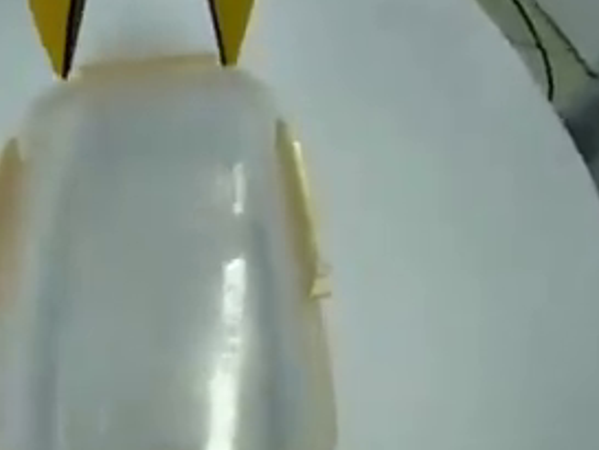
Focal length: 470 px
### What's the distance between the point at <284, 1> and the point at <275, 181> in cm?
21.8 centimeters

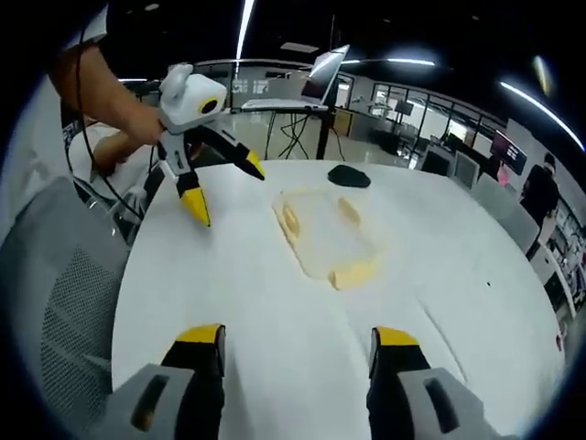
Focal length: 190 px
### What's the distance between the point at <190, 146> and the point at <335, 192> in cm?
27.8 centimeters

